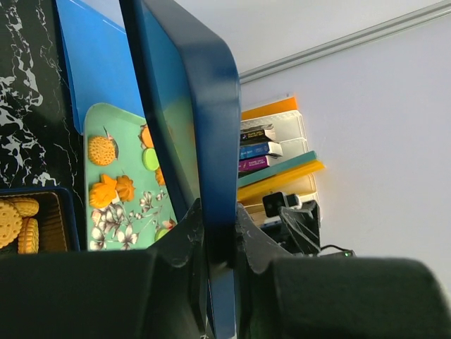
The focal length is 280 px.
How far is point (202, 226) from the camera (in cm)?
10.8
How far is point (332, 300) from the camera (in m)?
0.031
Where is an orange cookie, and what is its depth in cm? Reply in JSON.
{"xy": [10, 215], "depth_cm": 25.4}
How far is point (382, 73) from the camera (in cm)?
76.2
